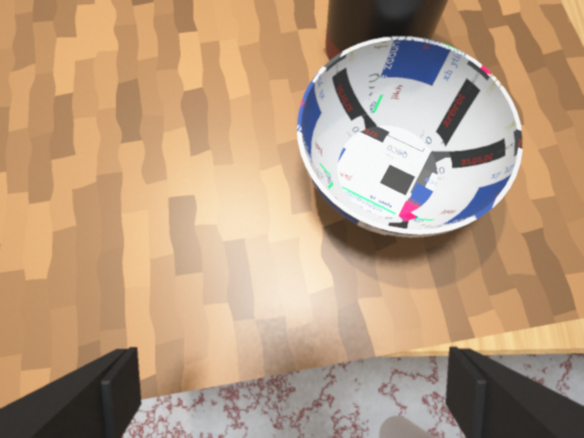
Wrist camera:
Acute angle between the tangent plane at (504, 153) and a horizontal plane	77 deg
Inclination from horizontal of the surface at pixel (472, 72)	84 deg
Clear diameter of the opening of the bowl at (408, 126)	8.2cm
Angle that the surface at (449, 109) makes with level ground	61 deg
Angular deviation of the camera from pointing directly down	18 deg
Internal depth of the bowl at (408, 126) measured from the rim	3.8cm
